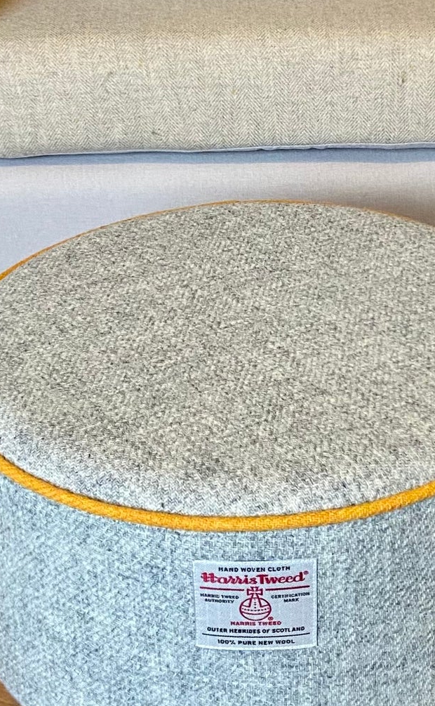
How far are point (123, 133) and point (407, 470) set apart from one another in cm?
67

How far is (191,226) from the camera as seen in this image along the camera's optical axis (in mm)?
1040

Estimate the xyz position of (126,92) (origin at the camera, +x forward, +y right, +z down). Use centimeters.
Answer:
(131, -9, -26)

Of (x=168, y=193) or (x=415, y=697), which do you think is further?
(x=168, y=193)

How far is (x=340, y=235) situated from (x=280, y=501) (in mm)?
318

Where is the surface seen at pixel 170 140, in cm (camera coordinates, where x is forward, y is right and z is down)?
(134, -5, -22)

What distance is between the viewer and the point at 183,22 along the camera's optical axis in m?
1.32

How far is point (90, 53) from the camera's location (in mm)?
1299

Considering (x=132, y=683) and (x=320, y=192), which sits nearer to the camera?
(x=132, y=683)

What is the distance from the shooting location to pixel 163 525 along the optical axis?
0.76 metres

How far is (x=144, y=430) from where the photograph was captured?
801 millimetres

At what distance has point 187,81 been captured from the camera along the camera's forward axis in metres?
1.30

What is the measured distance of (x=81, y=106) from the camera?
1.32m

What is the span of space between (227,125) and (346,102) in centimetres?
12

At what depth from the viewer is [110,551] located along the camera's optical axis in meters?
0.78

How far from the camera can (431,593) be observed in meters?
0.81

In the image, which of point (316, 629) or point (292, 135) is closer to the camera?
point (316, 629)

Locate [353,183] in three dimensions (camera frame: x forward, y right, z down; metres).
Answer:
(1.37, 0.14, -0.18)

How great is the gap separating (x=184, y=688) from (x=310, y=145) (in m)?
0.68

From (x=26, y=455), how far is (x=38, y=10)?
720 mm

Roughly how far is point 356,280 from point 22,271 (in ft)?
0.82
